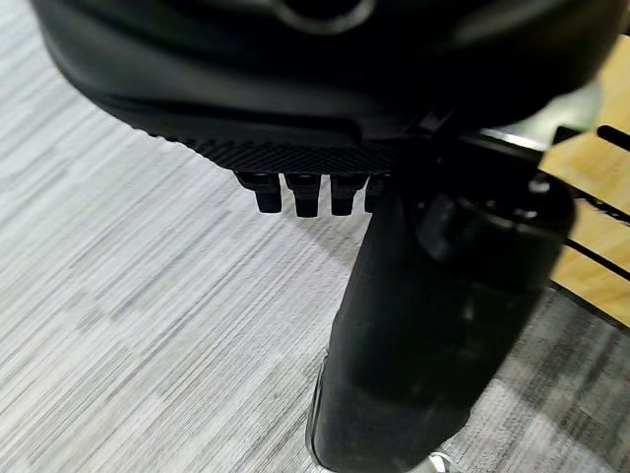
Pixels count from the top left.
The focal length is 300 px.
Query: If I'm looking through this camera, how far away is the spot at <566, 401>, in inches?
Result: 20 inches
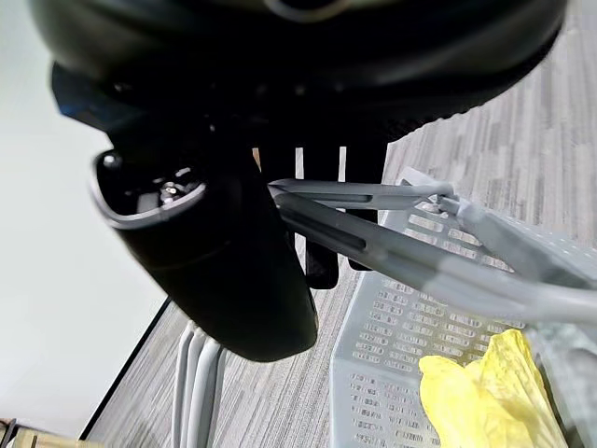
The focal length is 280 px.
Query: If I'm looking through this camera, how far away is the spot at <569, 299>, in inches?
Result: 3 inches
